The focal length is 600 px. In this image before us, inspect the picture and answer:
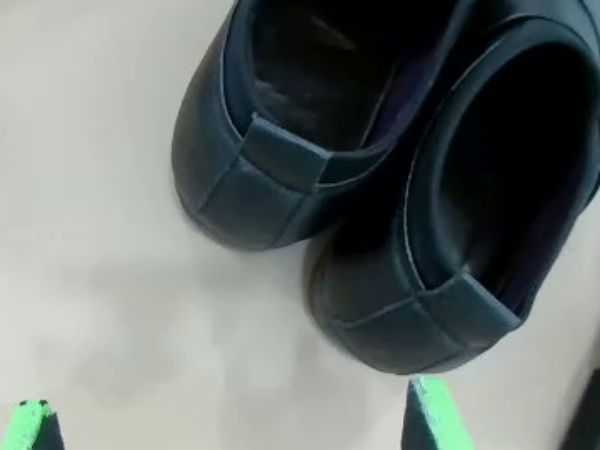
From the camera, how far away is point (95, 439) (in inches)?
8.84

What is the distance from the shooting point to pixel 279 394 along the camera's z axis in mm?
247

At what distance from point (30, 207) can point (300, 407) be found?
0.465 ft

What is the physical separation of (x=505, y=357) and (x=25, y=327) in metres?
0.220

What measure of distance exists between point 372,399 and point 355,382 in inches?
0.44

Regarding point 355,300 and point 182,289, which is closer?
point 355,300

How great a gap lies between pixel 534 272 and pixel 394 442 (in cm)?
11.1

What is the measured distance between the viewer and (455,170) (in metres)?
0.251

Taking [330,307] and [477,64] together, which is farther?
[330,307]

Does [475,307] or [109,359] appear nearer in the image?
[475,307]

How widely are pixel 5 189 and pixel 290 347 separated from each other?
13.8cm

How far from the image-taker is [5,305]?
22.3 cm

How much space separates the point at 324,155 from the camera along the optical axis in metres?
0.157

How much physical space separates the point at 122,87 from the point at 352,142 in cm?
10.2

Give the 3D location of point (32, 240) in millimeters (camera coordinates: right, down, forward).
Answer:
(-109, 5, 230)

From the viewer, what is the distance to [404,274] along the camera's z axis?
0.593 feet

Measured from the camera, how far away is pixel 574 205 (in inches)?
7.94

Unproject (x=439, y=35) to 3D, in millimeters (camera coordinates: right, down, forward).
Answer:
(49, -66, 201)

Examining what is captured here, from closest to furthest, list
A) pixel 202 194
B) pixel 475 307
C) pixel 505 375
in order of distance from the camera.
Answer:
pixel 475 307, pixel 202 194, pixel 505 375

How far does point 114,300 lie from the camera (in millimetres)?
235

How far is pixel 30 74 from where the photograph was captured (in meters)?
0.240

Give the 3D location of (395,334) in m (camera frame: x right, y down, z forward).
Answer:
(0.032, 0.035, 0.194)

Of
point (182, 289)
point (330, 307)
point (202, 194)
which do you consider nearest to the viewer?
point (202, 194)
